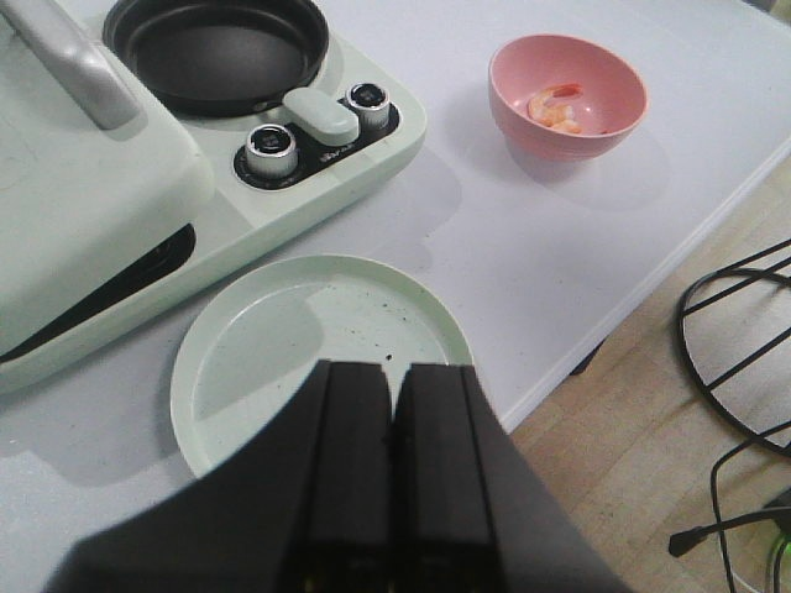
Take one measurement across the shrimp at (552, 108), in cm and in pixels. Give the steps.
True span ≈ 3.9 cm
Opposite edges: (528, 108), (571, 108)
Span in the image = 571 - 528 = 43 px
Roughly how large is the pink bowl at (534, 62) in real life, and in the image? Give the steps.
True span ≈ 13.7 cm
Opposite edges: (490, 97), (647, 97)
Span in the image = 647 - 490 = 157 px
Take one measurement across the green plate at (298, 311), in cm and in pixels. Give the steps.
True span ≈ 17.6 cm
Opposite edges: (171, 395), (428, 293)
Span in the image = sqrt((428 - 171)^2 + (395 - 293)^2) = 277 px
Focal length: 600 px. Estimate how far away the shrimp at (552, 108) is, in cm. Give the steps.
Depth = focal length * true span / span in the image = 600 * 3.9 / 43 = 54.4 cm
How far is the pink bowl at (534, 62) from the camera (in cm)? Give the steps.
Depth = focal length * true span / span in the image = 600 * 13.7 / 157 = 52.4 cm
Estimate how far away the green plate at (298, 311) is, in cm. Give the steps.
Depth = focal length * true span / span in the image = 600 * 17.6 / 277 = 38.1 cm
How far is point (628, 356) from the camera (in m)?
1.359
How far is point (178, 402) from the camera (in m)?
0.358
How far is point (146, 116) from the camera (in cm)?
32.7
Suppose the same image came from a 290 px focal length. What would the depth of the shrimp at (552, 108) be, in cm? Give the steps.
Depth = focal length * true span / span in the image = 290 * 3.9 / 43 = 26.3 cm
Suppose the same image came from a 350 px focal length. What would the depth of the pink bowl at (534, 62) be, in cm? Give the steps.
Depth = focal length * true span / span in the image = 350 * 13.7 / 157 = 30.5 cm
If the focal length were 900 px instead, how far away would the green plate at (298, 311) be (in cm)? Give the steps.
Depth = focal length * true span / span in the image = 900 * 17.6 / 277 = 57.2 cm
